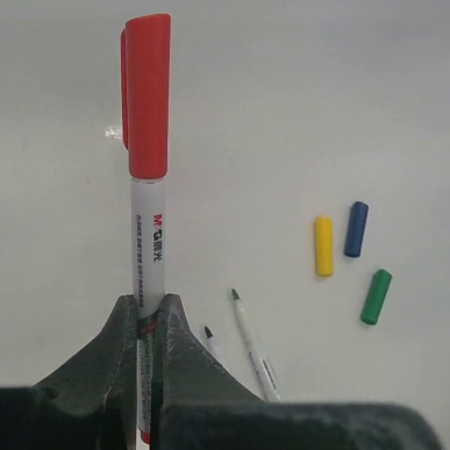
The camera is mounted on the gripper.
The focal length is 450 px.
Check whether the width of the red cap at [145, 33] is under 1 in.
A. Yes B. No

A

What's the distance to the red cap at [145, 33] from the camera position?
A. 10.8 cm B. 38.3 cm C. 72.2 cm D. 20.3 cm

A

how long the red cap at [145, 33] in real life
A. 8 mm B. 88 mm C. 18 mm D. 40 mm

D

